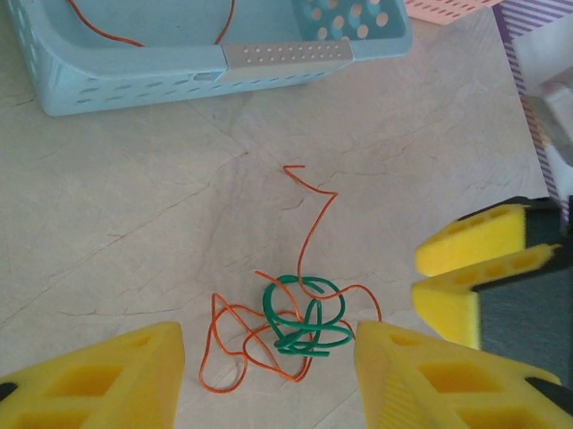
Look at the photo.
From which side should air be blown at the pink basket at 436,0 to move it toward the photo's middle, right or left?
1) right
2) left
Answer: 1
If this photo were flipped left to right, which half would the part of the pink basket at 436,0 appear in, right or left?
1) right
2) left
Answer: 2
